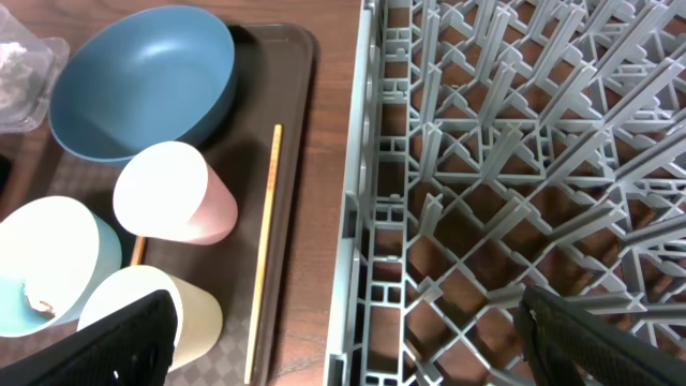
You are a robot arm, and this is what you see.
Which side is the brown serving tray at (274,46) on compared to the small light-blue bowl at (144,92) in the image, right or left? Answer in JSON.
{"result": "right"}
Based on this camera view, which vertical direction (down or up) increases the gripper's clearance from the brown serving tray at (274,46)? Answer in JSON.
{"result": "down"}
